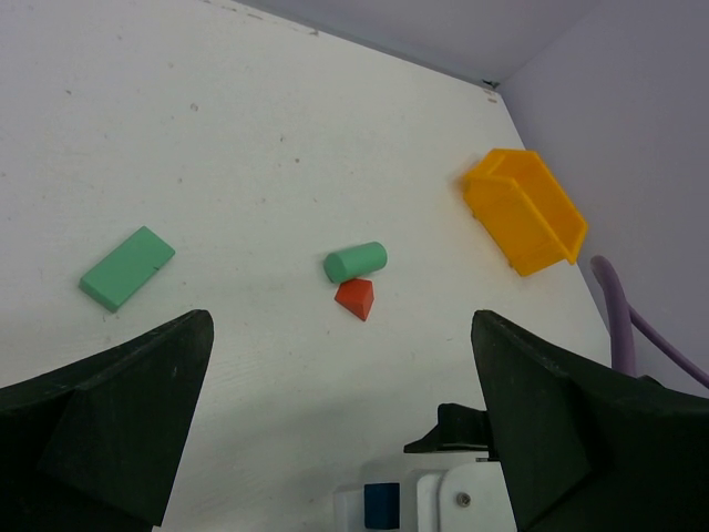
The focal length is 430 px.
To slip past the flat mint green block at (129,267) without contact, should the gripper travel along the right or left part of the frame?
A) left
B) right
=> B) right
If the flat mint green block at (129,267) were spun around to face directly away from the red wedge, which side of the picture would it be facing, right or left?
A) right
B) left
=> B) left
